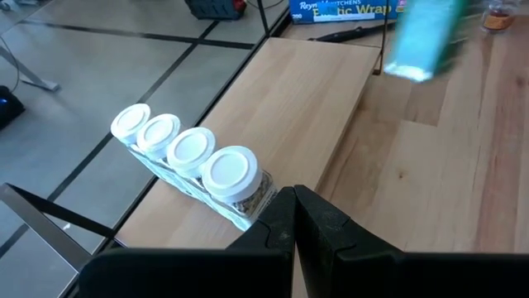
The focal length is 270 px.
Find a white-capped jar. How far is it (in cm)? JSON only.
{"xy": [237, 183], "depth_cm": 19.2}
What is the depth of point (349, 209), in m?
0.316
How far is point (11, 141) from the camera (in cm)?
208.2
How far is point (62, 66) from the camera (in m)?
2.645
